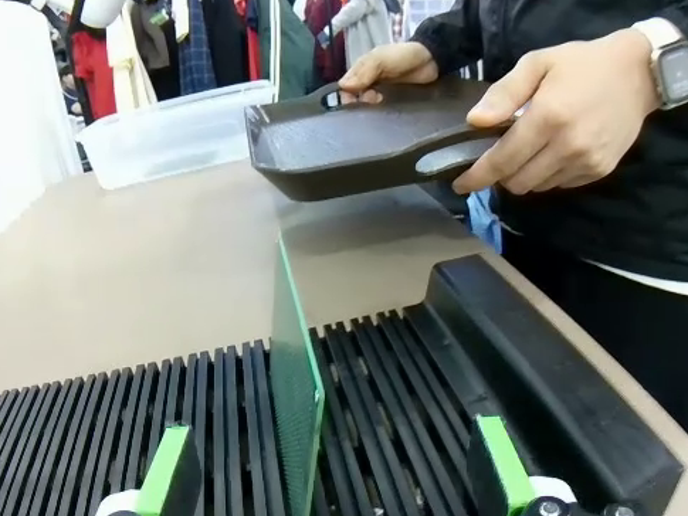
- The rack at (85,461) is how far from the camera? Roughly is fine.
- Maybe 21 cm.
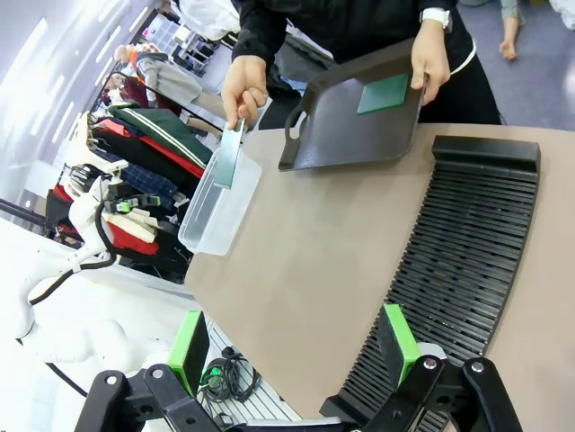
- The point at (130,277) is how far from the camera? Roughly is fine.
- Maybe 220 cm.
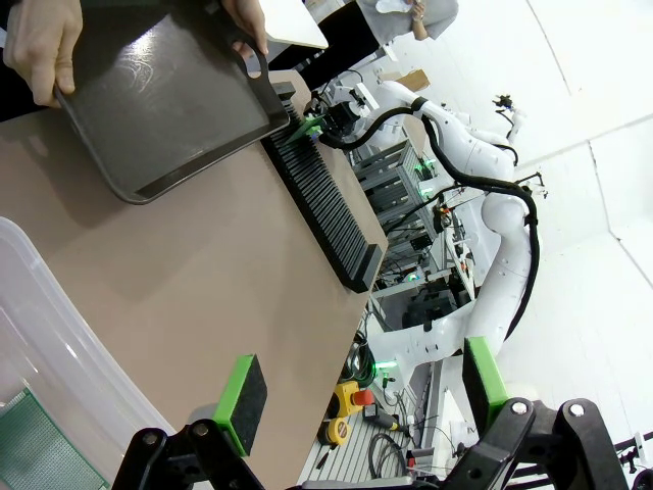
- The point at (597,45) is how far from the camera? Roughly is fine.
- Maybe 280 cm.
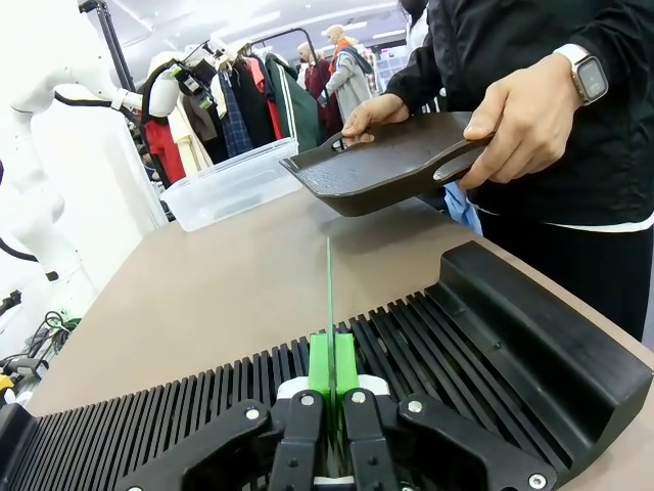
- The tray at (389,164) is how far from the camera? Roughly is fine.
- Maybe 50 cm.
